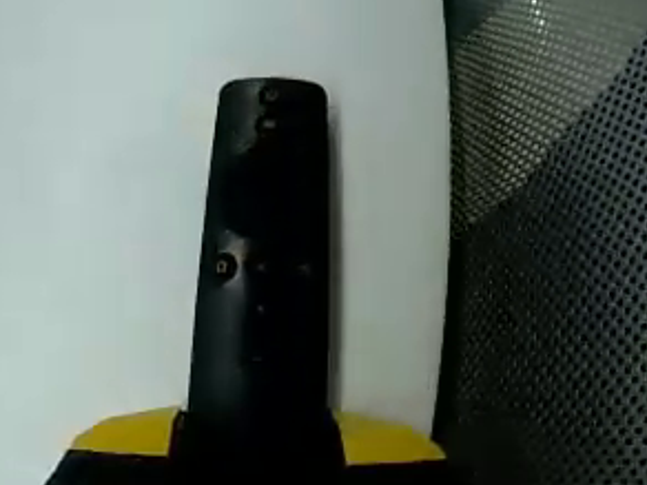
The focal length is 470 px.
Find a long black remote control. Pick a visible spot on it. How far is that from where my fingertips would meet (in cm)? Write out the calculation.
Where the fingertips would meet: at (250, 358), depth ≈ 12.4 cm
Long black remote control: at (258, 439), depth ≈ 9.9 cm
Ahead = object depth - fingertip depth = 9.9 - 12.4 = -2.5 cm
Right of the fingertips ≈ 0.2 cm
Down from the fingertips ≈ 1.2 cm
Straight-line distance = sqrt(ahead^2 + right^2 + down^2) = sqrt((-2.5)^2 + 0.2^2 + 1.2^2) = 2.8 cm
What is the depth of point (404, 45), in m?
0.182
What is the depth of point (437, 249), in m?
0.145
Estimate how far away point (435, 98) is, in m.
0.170
